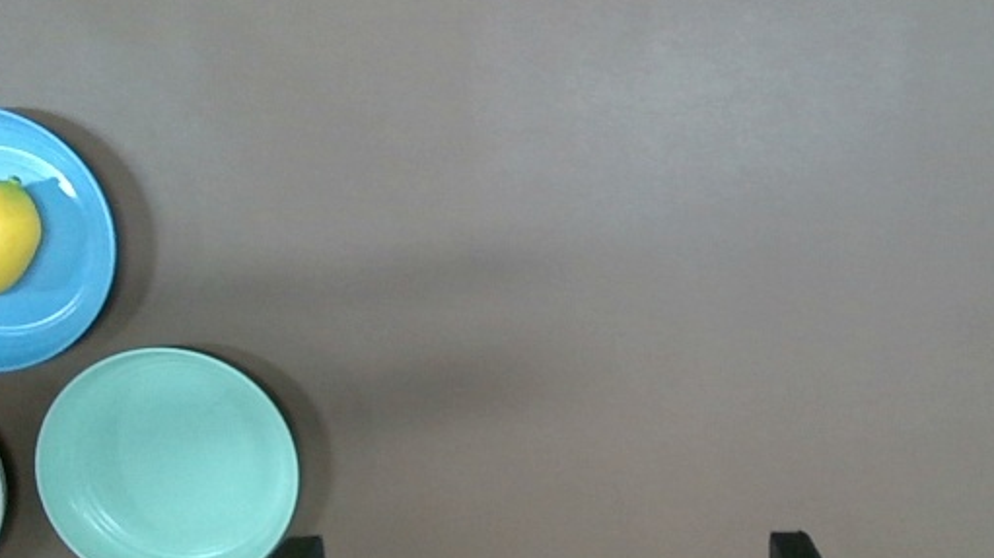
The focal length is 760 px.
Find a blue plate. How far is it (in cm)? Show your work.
Pixel: (32, 323)
Edge pixels: (44, 129), (44, 360)
Size in pixels = 360 - 129 = 231 px
Real size ≈ 17.5 cm
Depth = focal length · real size / size in pixels = 760 · 17.5 / 231 = 57.6 cm
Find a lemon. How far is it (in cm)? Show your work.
Pixel: (4, 212)
Edge pixels: (6, 179), (6, 290)
Size in pixels = 290 - 179 = 111 px
Real size ≈ 8.0 cm
Depth = focal length · real size / size in pixels = 760 · 8.0 / 111 = 54.8 cm
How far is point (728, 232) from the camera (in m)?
0.587
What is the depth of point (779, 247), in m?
0.590
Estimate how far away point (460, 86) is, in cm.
56.4
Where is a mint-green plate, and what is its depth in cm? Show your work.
Pixel: (170, 479)
Edge pixels: (81, 557), (254, 384)
Size in pixels = √((254 - 81)² + (557 - 384)²) = 245 px
Real size ≈ 20.1 cm
Depth = focal length · real size / size in pixels = 760 · 20.1 / 245 = 62.4 cm
